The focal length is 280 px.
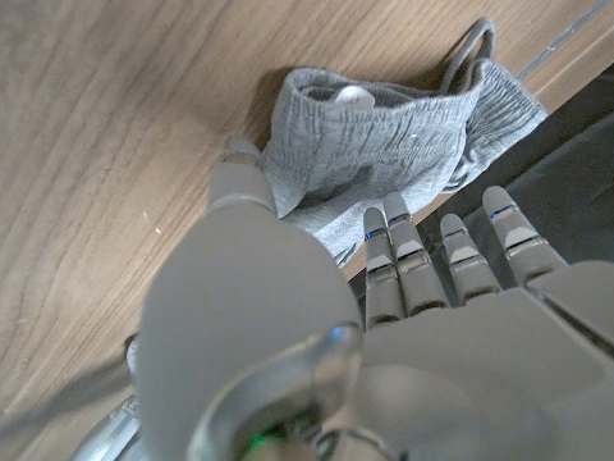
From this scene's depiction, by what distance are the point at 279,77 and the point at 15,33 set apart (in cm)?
8.8

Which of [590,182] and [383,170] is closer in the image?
[383,170]

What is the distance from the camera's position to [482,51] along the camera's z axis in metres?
0.194

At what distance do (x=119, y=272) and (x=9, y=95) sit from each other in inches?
4.82

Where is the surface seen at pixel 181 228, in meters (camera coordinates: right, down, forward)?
(-0.082, -0.001, 0.204)

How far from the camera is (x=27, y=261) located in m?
0.165

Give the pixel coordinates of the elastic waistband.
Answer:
(377,109)

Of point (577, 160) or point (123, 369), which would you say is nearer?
point (123, 369)

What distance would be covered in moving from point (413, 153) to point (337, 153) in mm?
52

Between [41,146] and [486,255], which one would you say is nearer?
[41,146]

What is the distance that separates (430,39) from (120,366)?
40.9 cm

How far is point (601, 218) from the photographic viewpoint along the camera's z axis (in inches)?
15.48

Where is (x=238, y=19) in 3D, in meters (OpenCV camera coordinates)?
(-0.026, -0.076, 0.120)

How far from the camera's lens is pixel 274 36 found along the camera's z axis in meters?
0.132

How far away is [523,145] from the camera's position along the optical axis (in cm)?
46.7

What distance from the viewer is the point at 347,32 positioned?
146 mm

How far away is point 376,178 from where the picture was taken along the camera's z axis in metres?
0.181

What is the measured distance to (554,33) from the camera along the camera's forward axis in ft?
0.807
